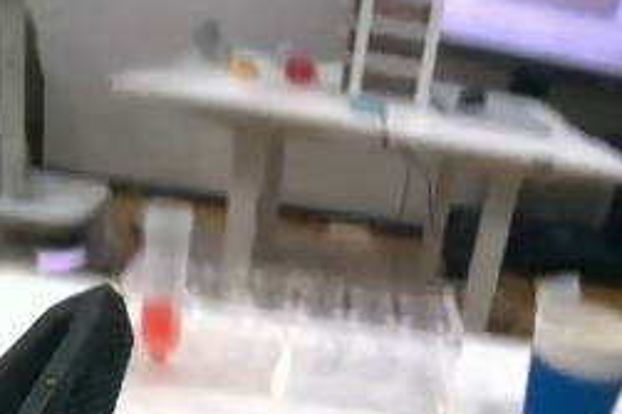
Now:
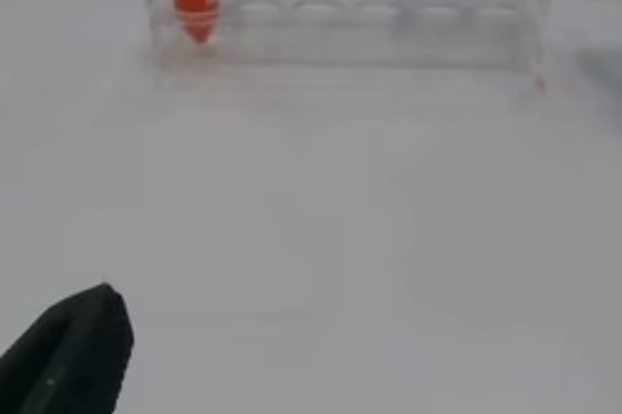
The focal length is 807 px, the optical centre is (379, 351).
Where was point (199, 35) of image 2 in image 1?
[159, 358]
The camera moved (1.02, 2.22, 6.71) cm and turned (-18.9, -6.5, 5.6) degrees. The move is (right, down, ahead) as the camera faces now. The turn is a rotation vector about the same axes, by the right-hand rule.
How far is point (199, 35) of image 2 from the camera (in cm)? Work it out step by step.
Match in image 1: (159, 358)
Lens distortion: small
Corrected for the turn = (159, 358) rotated by (18.9, 6.5, -5.6) degrees = (236, 104)
Disparity in y = 104 - 35 = 69 px
Pixels from centre = 104 - 351 = -247 px
Depth = (focal length × move down - pixels from centre × move ahead) / disparity = (807 × 2.22 - (-247) × 6.71) / 69 = (1791.54 - (-1657.37)) / 69 = 3448.91 / 69 = 50.0 cm
